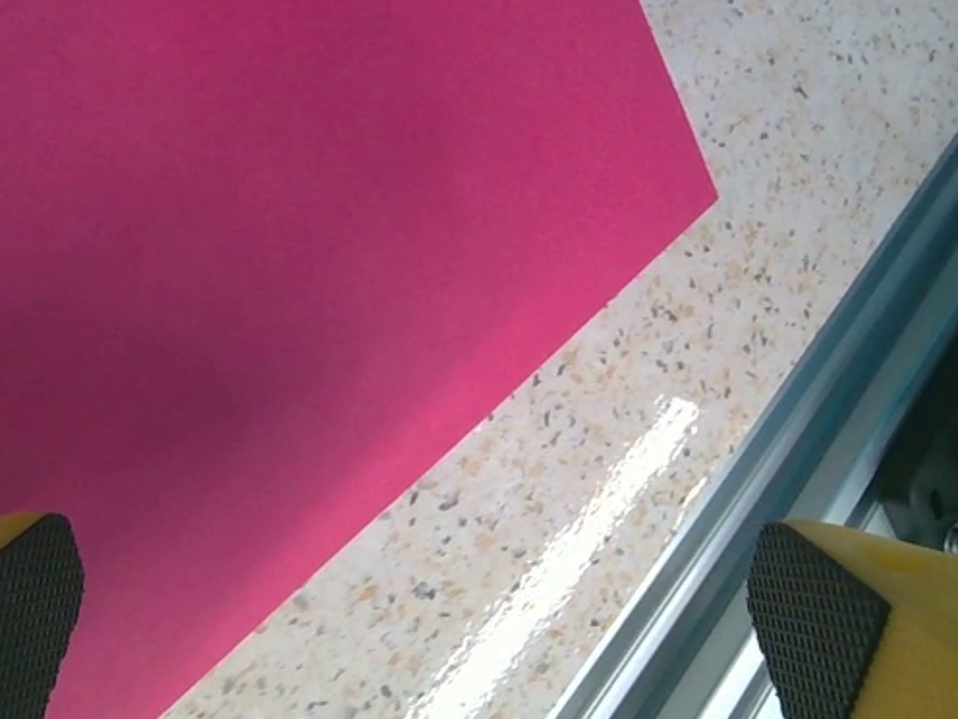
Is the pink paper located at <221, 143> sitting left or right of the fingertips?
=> Left
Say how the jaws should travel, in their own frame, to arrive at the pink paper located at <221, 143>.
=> 3.3 cm to the left, then 3.6 cm up, then 5.3 cm forward
